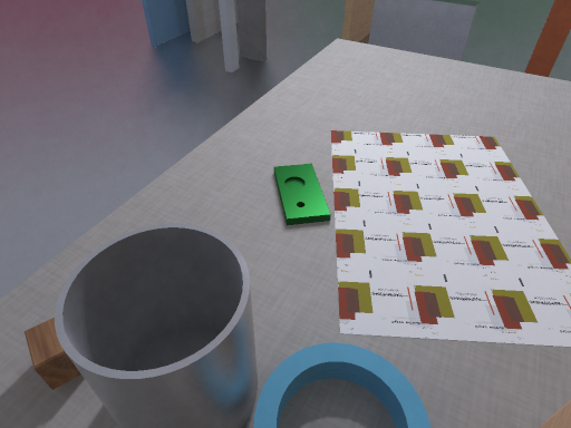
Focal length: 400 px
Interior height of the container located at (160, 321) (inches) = 4
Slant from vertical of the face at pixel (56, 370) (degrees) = 0
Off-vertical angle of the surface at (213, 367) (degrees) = 0
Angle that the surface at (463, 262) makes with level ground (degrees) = 0
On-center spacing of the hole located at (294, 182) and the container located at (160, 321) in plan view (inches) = 9
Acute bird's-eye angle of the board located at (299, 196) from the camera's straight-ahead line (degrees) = 10
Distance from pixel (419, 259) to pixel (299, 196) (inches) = 5
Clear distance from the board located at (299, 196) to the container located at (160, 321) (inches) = 5
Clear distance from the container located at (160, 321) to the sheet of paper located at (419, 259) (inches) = 3
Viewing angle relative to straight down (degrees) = 48
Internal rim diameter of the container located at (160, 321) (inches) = 3
